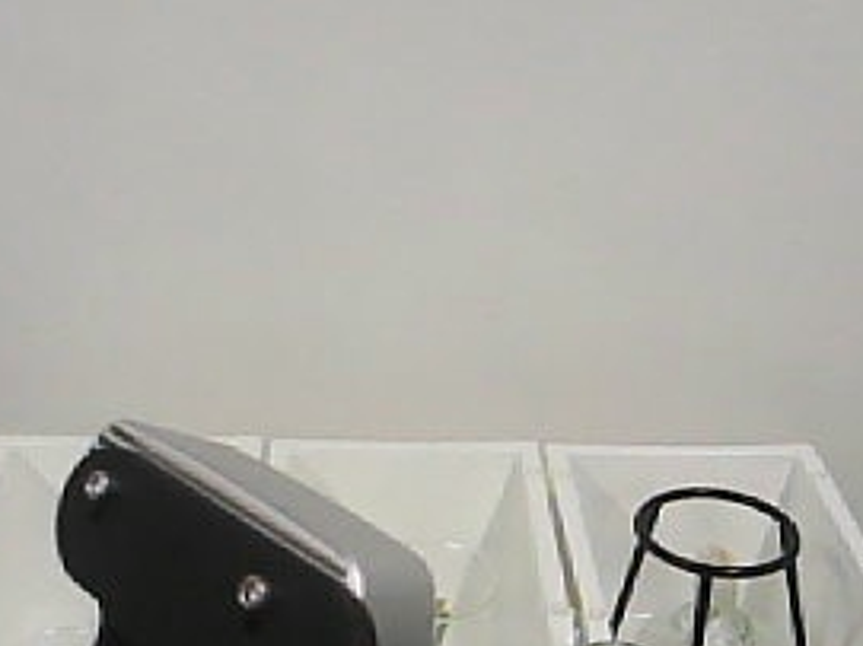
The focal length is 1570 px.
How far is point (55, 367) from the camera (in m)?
0.95
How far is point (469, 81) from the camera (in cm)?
87.6
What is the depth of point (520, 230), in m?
0.91
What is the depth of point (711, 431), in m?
0.95
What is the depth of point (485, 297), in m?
0.93
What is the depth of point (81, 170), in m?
0.90
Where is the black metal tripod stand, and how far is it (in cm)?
(644, 536), 89.9 cm
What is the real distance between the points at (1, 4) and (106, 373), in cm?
22.3
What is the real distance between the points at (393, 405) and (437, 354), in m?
0.04
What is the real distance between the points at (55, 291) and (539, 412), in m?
0.30
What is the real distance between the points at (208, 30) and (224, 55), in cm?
1.7
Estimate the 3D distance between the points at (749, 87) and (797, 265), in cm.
11.1
